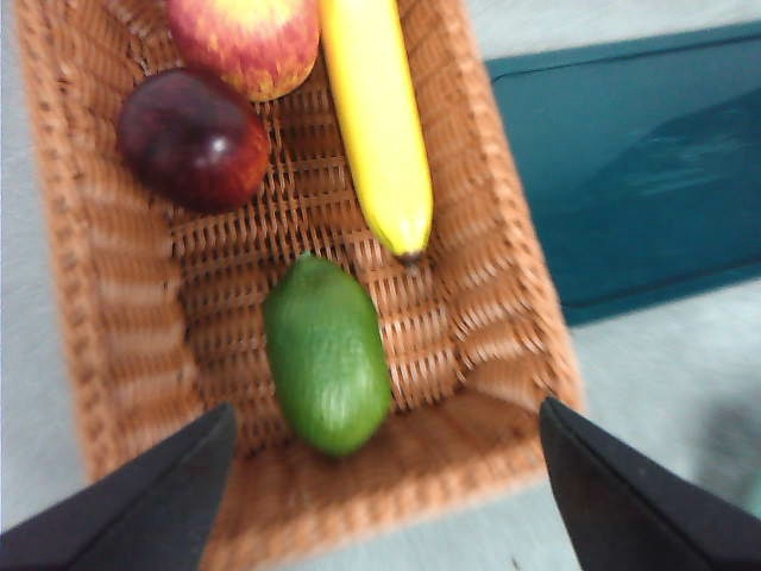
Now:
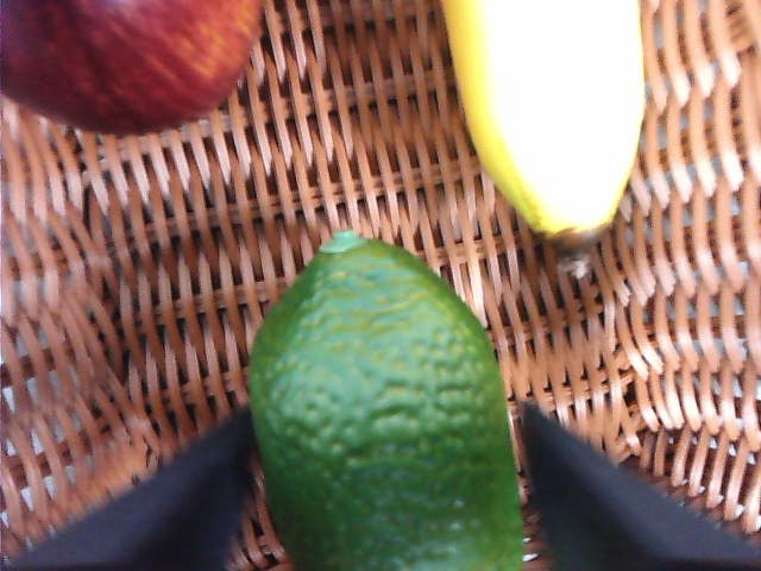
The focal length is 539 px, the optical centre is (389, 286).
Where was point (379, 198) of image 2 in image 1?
[321, 249]
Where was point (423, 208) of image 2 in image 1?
[344, 254]
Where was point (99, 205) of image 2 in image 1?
[179, 253]
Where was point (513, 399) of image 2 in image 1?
[395, 355]
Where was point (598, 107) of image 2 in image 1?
[413, 202]
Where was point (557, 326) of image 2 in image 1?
[415, 315]
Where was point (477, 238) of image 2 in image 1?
[372, 270]
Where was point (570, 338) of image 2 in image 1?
[423, 322]
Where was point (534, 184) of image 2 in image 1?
[391, 234]
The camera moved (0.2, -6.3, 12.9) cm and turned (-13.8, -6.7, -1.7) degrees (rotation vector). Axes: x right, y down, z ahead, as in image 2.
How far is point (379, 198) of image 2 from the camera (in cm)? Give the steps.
In image 1: (321, 249)
Lens distortion: small
Without the rotation = (321, 249) rotated by (13.8, 6.7, 1.7) degrees = (386, 113)
Disparity in y = 113 - 198 = -85 px
Pixels from centre = 113 - 286 = -173 px
Depth = (focal length × move down - pixels from centre × move ahead) / disparity = (539 × (-6.3) - (-173) × 12.9) / (-85) = (-3395.7 - (-2231.7)) / (-85) = -1164 / (-85) = 13.7 cm
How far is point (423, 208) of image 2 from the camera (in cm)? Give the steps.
In image 1: (344, 254)
Lens distortion: small
Without the rotation = (344, 254) rotated by (13.8, 6.7, 1.7) degrees = (410, 119)
Disparity in y = 119 - 208 = -89 px
Pixels from centre = 119 - 286 = -167 px
Depth = (focal length × move down - pixels from centre × move ahead) / disparity = (539 × (-6.3) - (-167) × 12.9) / (-89) = (-3395.7 - (-2154.3)) / (-89) = -1241.4 / (-89) = 13.9 cm
